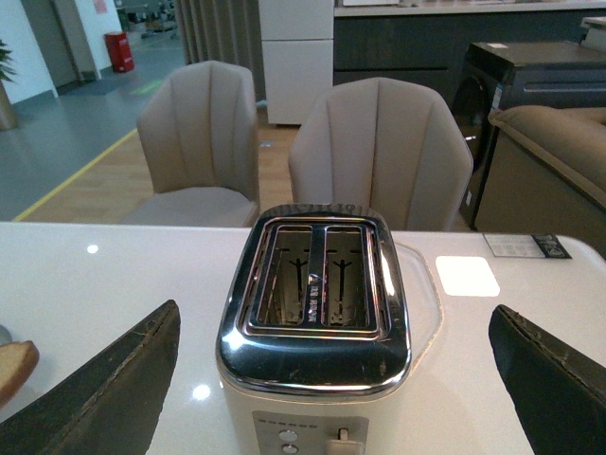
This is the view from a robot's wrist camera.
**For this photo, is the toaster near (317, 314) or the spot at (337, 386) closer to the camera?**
the spot at (337, 386)

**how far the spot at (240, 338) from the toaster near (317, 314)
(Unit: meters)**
0.064 m

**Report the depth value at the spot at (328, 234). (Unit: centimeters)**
42.4 cm

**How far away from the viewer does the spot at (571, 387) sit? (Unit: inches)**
2.9 in

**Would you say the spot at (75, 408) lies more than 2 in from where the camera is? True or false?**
true

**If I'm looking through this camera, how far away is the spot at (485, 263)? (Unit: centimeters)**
66.4 cm

